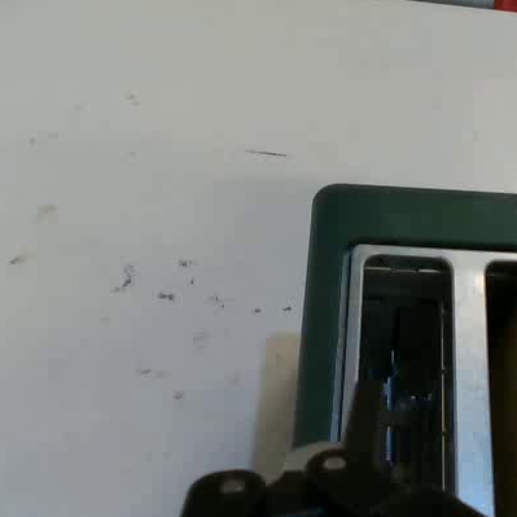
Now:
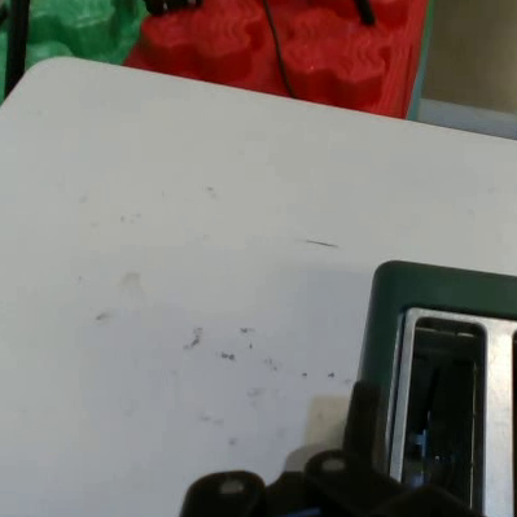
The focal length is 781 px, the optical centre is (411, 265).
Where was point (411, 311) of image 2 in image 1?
[358, 250]
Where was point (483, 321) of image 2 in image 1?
[448, 255]
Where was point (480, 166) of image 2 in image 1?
[446, 45]
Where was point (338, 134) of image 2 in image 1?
[278, 18]
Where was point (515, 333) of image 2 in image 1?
[487, 266]
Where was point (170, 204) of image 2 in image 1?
[85, 118]
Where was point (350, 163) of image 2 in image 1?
[294, 53]
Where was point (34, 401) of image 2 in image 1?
out of view
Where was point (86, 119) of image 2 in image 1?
out of view
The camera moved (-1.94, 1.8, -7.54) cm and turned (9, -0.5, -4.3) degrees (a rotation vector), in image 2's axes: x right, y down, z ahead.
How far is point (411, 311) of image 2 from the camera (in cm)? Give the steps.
Match in image 1: (358, 250)
Lens distortion: small
With the camera's turn undone = (358, 250) rotated by (-9, 0.5, 4.3) degrees = (361, 369)
Disparity in y = 369 - 311 = 58 px
Pixels from centre = 369 - 265 = 104 px
Depth = (focal length × move down - pixels from centre × move ahead) / disparity = (781 × 1.8 - 104 × (-7.54)) / 58 = (1405.8 - (-784.16)) / 58 = 2189.96 / 58 = 37.8 cm
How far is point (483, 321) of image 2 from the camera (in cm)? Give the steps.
Match in image 1: (448, 255)
Lens distortion: small
With the camera's turn undone = (448, 255) rotated by (-9, 0.5, 4.3) degrees = (451, 381)
Disparity in y = 381 - 321 = 60 px
Pixels from centre = 381 - 265 = 116 px
Depth = (focal length × move down - pixels from centre × move ahead) / disparity = (781 × 1.8 - 116 × (-7.54)) / 60 = (1405.8 - (-874.64)) / 60 = 2280.44 / 60 = 38.0 cm
